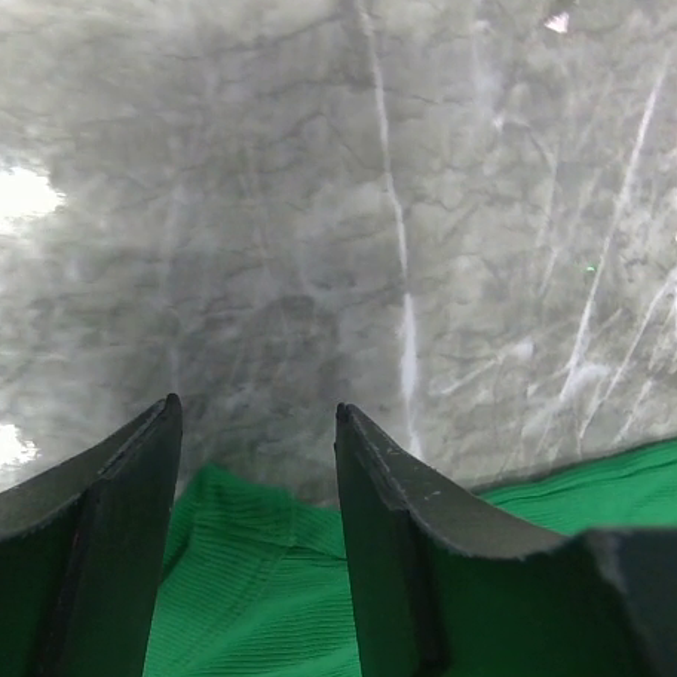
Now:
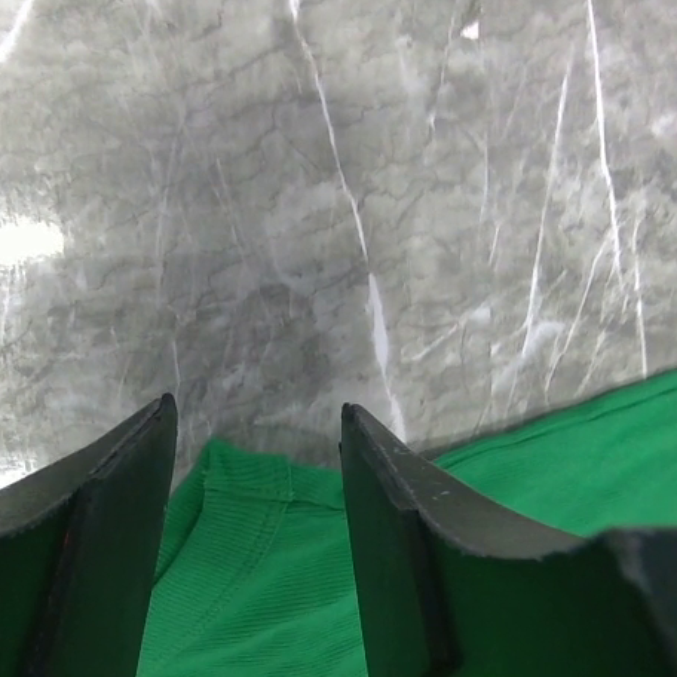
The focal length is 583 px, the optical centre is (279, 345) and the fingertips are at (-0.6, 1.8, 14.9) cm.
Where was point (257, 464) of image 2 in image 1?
[257, 500]
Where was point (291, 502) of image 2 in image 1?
[291, 548]
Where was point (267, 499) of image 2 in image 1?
[265, 542]
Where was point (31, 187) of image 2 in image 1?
[23, 154]
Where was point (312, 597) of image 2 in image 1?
[300, 648]
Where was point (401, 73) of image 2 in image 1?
[472, 64]
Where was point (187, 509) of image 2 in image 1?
[174, 543]
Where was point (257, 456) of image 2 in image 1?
[257, 489]
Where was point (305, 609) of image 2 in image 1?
[291, 661]
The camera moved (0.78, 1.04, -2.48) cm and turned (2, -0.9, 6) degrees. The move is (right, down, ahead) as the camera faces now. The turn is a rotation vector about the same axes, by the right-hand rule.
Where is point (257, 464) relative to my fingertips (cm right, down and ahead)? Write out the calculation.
Match in image 1: (257, 500)
Lens distortion: small
Corrected for the turn = (257, 500) rotated by (-2, 0.9, -6) degrees = (284, 523)
Shift in y = 523 - 464 = 59 px
Pixels from centre = 523 - 345 = 178 px
Depth = (focal length × move down - pixels from centre × move ahead) / shift = (583 × 1.04 - 178 × (-2.48)) / 59 = (606.32 - (-441.44)) / 59 = 1047.76 / 59 = 17.8 cm
Right of the camera = (x - centre x) × depth / focal length = (257 - 279) × 17.8 / 583 = -0.7 cm
Down from the camera = (y - centre y) × depth / focal length = (464 - 345) × 17.8 / 583 = 3.6 cm
From the fingertips = (right, down, depth) - fingertips = (-0.7, 3.6, 17.8) - (-0.6, 1.8, 14.9) = (-0.1, 1.8, 2.9) cm
If I closed now, would that point be between the fingertips? no
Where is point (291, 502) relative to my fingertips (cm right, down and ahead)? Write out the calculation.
Match in image 1: (291, 548)
Lens distortion: small
Corrected for the turn = (291, 548) rotated by (-2, 0.9, -6) degrees = (323, 568)
Shift in y = 568 - 502 = 66 px
Pixels from centre = 568 - 345 = 223 px
Depth = (focal length × move down - pixels from centre × move ahead) / shift = (583 × 1.04 - 223 × (-2.48)) / 66 = (606.32 - (-553.04)) / 66 = 1159.36 / 66 = 17.6 cm
Right of the camera = (x - centre x) × depth / focal length = (291 - 279) × 17.6 / 583 = 0.4 cm
Down from the camera = (y - centre y) × depth / focal length = (502 - 345) × 17.6 / 583 = 4.7 cm
From the fingertips = (right, down, depth) - fingertips = (0.4, 4.7, 17.6) - (-0.6, 1.8, 14.9) = (1.0, 2.9, 2.7) cm
If I closed now, would that point be between the fingertips? no
